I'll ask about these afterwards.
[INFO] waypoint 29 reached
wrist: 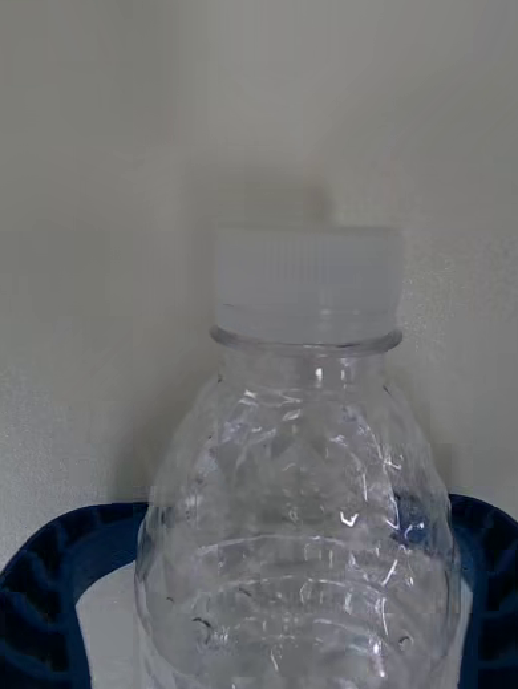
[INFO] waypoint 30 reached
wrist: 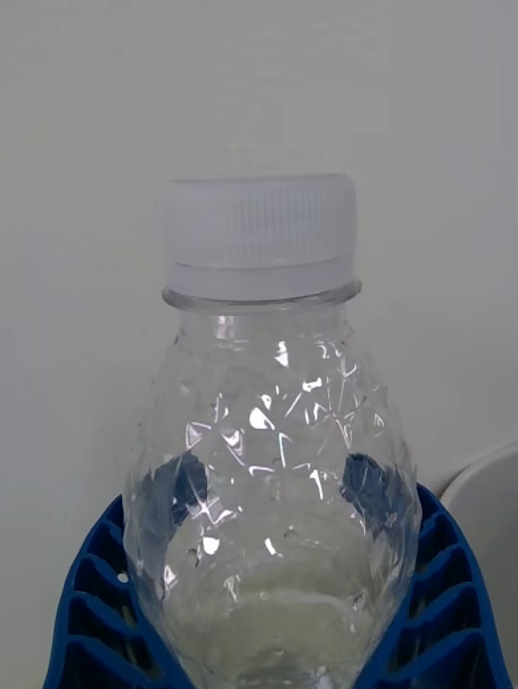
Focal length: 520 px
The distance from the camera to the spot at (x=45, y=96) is 17 centimetres.
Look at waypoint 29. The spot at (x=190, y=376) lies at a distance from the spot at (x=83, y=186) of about 5 centimetres.
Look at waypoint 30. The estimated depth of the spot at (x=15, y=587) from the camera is 22 centimetres.
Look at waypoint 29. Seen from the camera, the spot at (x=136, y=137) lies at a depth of 11 centimetres.
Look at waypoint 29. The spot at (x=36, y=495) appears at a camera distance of 13 centimetres.
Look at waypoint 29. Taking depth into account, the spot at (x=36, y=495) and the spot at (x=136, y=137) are 9 centimetres apart.
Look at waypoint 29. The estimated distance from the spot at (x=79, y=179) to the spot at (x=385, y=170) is 7 centimetres.
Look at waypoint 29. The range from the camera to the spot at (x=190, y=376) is 12 centimetres.
